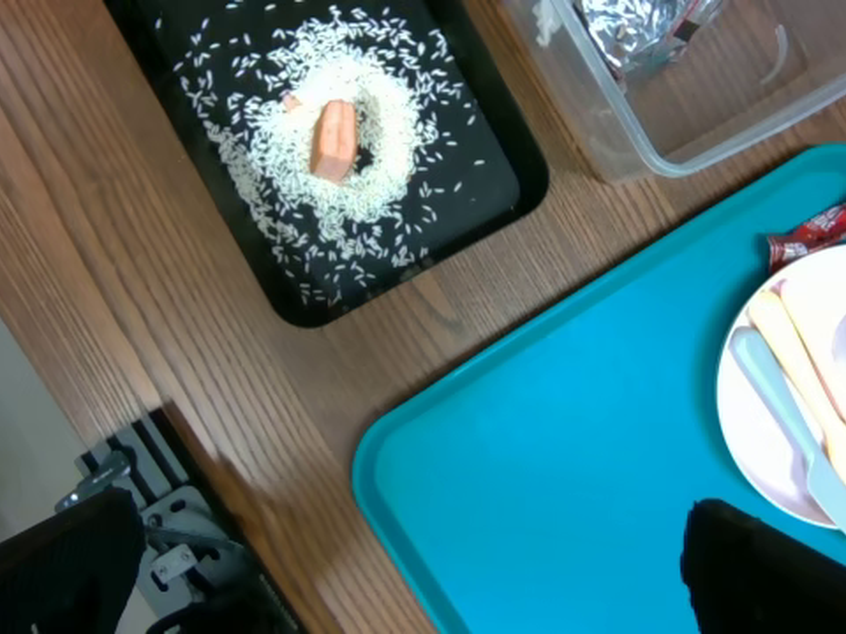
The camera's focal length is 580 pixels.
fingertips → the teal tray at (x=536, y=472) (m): 0.312
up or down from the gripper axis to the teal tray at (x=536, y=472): down
